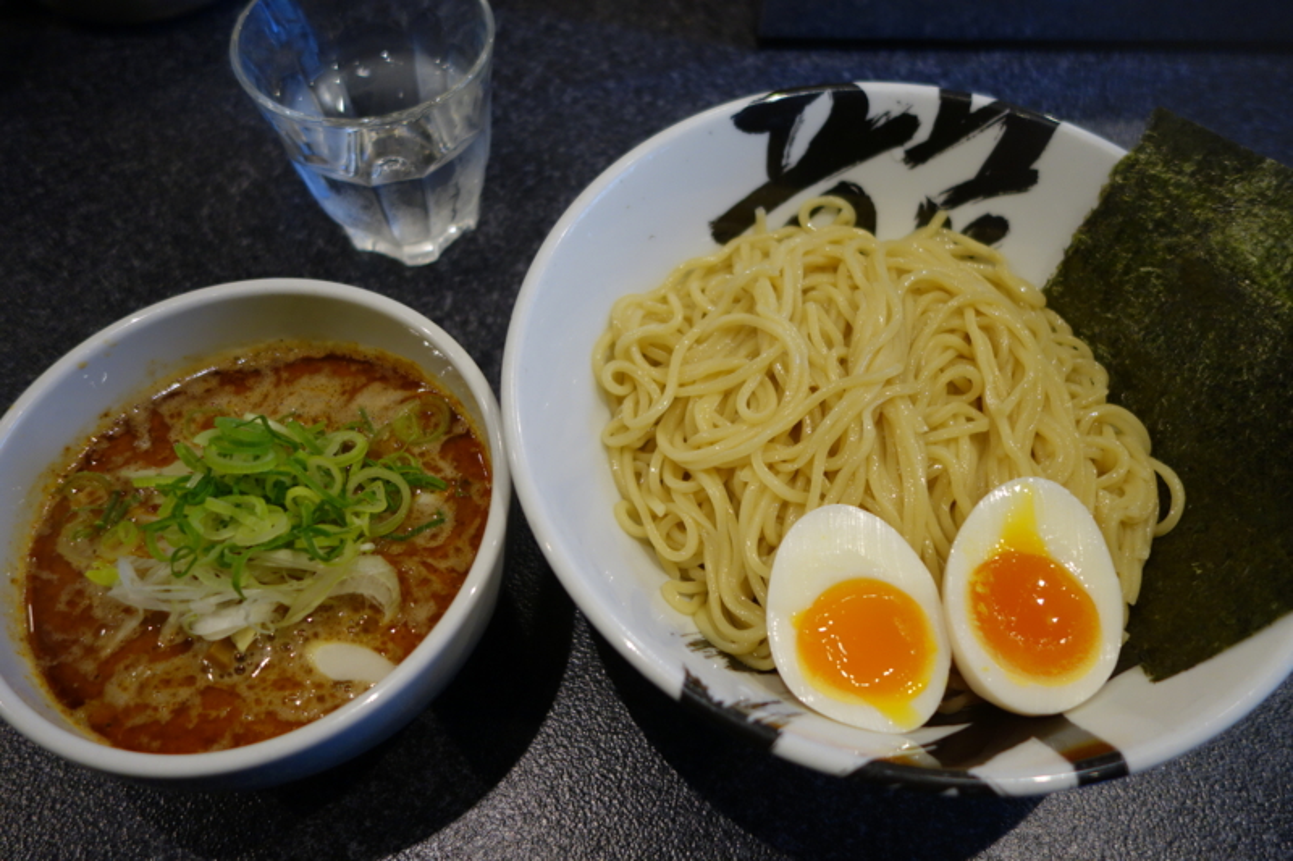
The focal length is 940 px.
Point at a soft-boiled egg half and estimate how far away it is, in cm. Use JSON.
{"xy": [1033, 600], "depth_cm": 21.8}
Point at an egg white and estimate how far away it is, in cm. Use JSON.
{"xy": [1065, 551], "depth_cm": 22.4}
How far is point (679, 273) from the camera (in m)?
0.28
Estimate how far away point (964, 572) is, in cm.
21.9
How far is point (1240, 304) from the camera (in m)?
0.24
